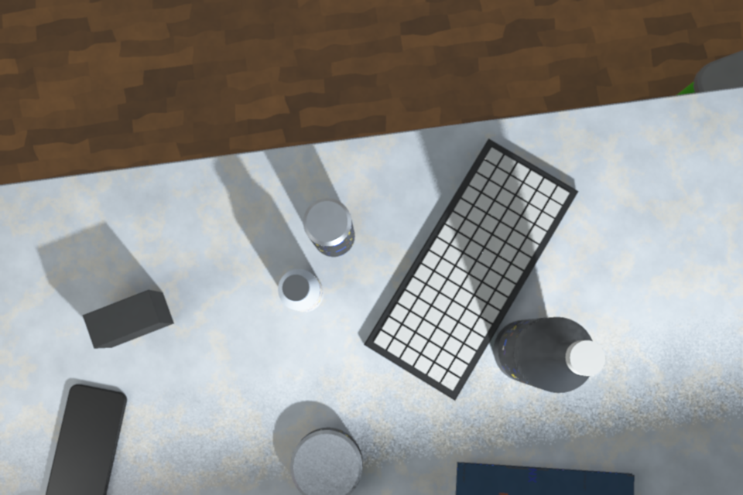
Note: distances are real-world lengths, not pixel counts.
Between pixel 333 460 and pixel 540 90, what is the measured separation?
1273mm

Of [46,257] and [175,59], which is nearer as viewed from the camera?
[46,257]

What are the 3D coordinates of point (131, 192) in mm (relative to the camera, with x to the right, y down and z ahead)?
(-304, -70, 1010)

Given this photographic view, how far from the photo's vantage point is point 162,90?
1.953m

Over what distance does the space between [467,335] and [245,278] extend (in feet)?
0.930

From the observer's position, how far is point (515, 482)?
3.138ft

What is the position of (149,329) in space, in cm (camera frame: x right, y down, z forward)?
(-26.5, 9.9, 95.4)

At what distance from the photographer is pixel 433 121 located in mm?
1938

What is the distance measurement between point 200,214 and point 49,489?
378 mm

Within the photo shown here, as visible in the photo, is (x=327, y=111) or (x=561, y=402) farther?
(x=327, y=111)

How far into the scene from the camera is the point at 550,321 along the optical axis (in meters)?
0.793

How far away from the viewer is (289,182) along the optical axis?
1009mm

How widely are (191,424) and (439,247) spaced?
0.373 meters

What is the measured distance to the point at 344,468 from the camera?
3.071ft

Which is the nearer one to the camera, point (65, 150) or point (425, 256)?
point (425, 256)

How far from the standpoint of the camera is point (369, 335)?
3.198ft

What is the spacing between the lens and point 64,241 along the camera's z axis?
1004mm
